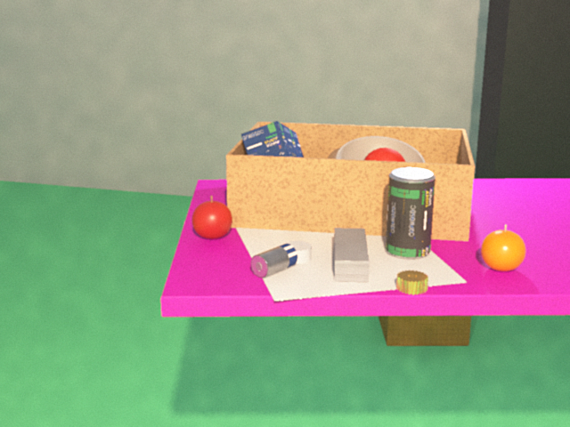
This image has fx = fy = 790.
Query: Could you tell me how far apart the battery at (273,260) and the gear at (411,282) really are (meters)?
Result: 0.19
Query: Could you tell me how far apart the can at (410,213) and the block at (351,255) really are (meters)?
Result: 0.11
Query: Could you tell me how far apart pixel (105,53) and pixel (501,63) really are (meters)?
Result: 2.19
